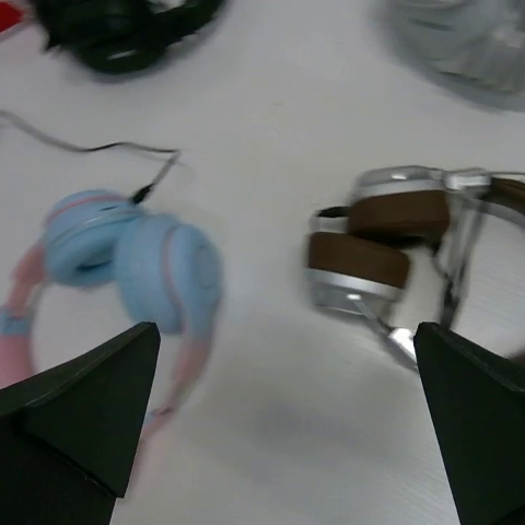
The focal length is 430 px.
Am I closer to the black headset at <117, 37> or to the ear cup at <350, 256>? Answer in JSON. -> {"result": "ear cup"}
